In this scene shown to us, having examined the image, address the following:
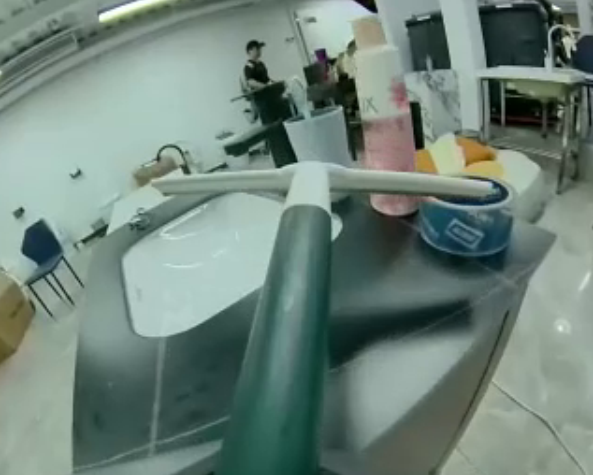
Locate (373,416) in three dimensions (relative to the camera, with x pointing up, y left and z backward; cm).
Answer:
(-11.5, -5.5, -16.3)

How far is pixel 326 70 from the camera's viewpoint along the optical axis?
3.811 meters

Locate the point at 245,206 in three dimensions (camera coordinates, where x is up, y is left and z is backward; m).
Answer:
(0.066, 0.104, -0.590)

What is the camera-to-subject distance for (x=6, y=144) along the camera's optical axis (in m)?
3.051

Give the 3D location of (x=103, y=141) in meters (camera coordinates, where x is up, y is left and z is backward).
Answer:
(1.671, 2.975, -3.906)

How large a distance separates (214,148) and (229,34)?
2.035 meters

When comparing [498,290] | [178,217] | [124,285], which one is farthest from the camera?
[178,217]

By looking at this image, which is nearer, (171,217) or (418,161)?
(171,217)

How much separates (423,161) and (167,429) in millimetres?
2166

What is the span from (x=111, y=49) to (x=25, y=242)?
3306 millimetres

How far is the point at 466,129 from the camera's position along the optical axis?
2.479 meters

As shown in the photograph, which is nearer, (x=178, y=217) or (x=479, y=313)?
(x=479, y=313)

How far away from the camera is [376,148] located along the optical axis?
1.052 ft

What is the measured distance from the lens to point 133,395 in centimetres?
20.4

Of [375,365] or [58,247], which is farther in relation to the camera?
[58,247]

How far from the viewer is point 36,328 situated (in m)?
2.020

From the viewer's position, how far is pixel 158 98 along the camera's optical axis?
13.786ft

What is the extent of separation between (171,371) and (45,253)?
3160 millimetres

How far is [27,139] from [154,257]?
4.946 meters

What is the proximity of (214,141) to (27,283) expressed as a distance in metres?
3.775

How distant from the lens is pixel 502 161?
5.787ft

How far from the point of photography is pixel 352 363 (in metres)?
0.204

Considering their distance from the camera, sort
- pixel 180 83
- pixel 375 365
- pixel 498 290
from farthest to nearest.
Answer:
pixel 180 83
pixel 498 290
pixel 375 365
